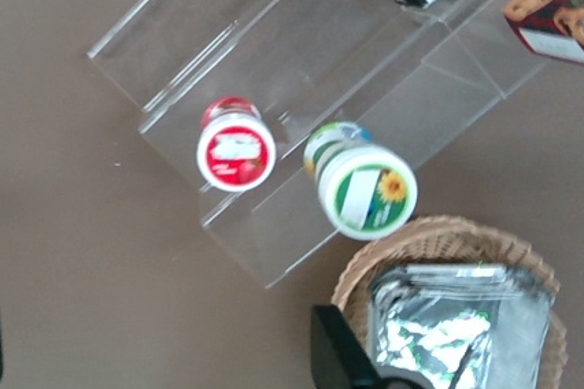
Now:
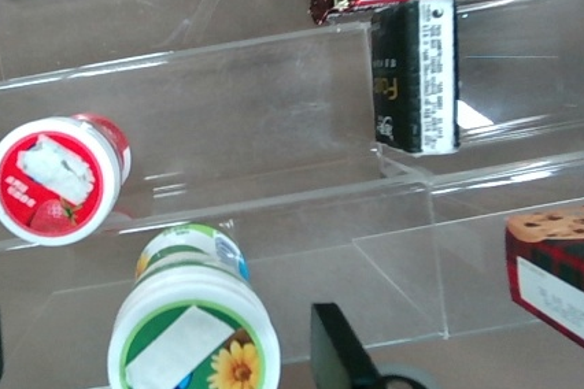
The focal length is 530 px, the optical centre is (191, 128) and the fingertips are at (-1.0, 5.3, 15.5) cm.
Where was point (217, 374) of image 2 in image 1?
[383, 194]
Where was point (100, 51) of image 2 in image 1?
[187, 53]
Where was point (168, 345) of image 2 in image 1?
[353, 195]
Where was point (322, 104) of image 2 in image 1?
[350, 1]
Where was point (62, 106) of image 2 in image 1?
[195, 105]
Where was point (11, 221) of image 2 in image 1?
[229, 186]
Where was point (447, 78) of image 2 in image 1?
out of view
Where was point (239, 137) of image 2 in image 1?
[311, 55]
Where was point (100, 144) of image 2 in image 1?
[247, 119]
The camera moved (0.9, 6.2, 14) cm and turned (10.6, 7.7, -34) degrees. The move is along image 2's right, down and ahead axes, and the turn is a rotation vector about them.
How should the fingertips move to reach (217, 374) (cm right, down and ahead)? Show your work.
Same point in image 1: (383, 194)
Lens distortion: small
Corrected for the turn = (383, 194) rotated by (-10.6, -7.7, 34) degrees = (219, 368)
Shift in y = 368 - 374 = -6 px, too small to triangulate
Depth ≈ 16.2 cm
Right of the camera = (x - centre x) · depth / focal length = (217 - 191) · 16.2 / 530 = 0.8 cm
Down from the camera = (y - centre y) · depth / focal length = (374 - 128) · 16.2 / 530 = 7.5 cm
Offset = (right, down, depth) - fingertips = (0.8, 7.5, 16.2) - (-1.0, 5.3, 15.5) = (1.8, 2.2, 0.7) cm
Would closing now pinch that exact spot? no
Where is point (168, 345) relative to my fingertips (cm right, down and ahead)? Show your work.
Same point in image 1: (353, 195)
Lens distortion: small, but there's too little parallax to triangulate reliably
Depth ≈ 16.2 cm
Right of the camera = (x - centre x) · depth / focal length = (168 - 191) · 16.2 / 530 = -0.7 cm
Down from the camera = (y - centre y) · depth / focal length = (345 - 128) · 16.2 / 530 = 6.6 cm
Offset = (right, down, depth) - fingertips = (-0.7, 6.6, 16.2) - (-1.0, 5.3, 15.5) = (0.3, 1.3, 0.7) cm
Would closing now pinch that exact spot? maybe
